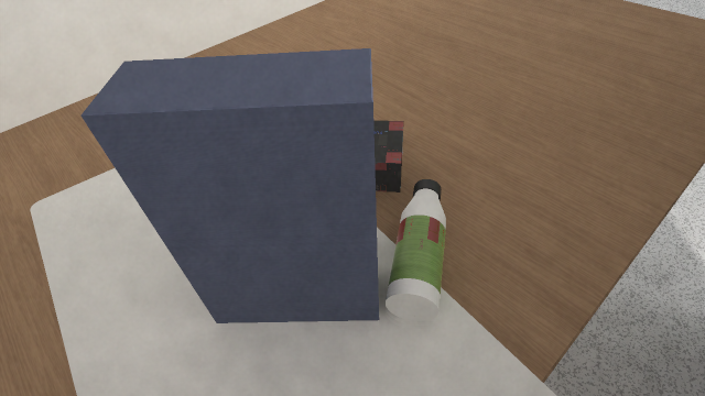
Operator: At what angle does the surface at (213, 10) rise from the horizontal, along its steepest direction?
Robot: 90°
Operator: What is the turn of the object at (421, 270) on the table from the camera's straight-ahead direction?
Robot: 16°
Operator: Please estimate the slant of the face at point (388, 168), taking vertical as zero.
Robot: 1°
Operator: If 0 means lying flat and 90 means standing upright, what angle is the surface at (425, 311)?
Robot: 90°
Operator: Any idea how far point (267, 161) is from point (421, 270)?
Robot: 18 centimeters
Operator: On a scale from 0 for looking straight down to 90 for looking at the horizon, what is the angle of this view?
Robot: 44°
